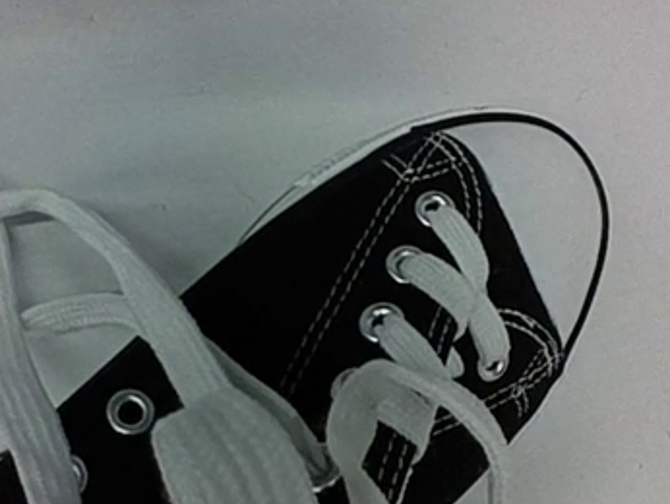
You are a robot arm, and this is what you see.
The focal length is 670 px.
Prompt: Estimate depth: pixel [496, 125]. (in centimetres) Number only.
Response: 23.1

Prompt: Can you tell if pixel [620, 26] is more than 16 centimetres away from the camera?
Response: yes

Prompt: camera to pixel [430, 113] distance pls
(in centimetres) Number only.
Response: 21.6

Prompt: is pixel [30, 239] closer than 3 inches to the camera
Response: no

